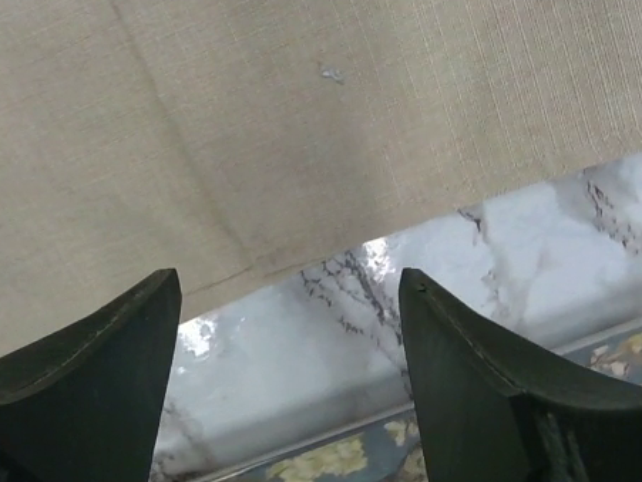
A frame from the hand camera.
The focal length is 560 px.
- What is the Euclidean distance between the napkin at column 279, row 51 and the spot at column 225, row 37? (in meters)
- Roughly 0.019 meters in a straight line.
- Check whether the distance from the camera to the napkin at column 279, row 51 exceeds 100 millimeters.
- Yes.
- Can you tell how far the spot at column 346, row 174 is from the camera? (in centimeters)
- 20.3 centimeters, roughly.
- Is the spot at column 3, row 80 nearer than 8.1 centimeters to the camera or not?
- No.
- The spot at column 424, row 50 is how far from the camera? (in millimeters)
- Maybe 191 millimeters.
